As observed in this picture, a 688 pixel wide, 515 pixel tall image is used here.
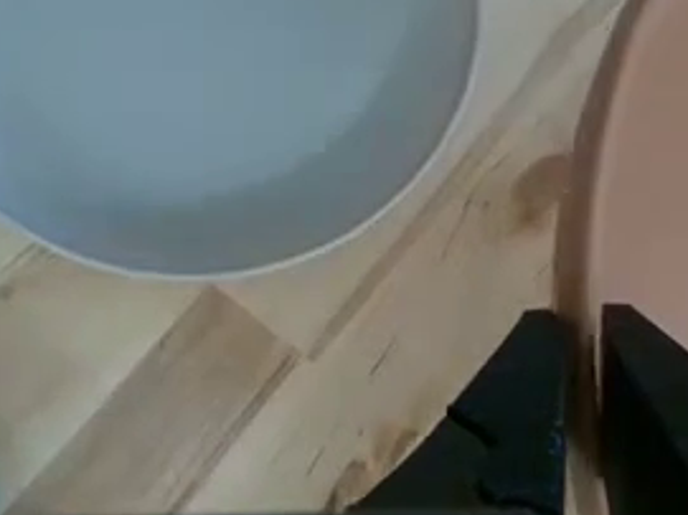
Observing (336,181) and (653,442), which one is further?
(336,181)

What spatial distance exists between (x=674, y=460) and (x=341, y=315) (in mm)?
229

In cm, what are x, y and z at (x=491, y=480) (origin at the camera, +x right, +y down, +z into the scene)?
(1.1, 1.7, 6.3)

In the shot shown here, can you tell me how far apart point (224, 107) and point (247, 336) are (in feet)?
0.26

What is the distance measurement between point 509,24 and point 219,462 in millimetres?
185

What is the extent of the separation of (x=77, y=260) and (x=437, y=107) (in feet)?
0.42

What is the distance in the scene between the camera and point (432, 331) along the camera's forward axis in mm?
295

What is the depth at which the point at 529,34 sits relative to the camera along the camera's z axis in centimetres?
29.9

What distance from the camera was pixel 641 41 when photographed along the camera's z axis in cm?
12.1

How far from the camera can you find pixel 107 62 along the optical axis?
0.959ft

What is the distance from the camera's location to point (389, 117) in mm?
294

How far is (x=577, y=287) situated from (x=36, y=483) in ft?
0.77

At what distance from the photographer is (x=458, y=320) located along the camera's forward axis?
0.29m

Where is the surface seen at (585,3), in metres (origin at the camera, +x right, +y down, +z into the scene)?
(0.092, -0.097, 0.300)

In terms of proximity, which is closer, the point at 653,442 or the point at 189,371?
the point at 653,442

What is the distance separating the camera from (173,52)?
29.3cm

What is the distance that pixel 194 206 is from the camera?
290 mm

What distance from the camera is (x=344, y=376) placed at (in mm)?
293

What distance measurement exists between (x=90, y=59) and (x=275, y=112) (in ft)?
0.20

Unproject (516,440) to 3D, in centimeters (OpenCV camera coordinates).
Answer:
(1.5, 1.5, 6.9)
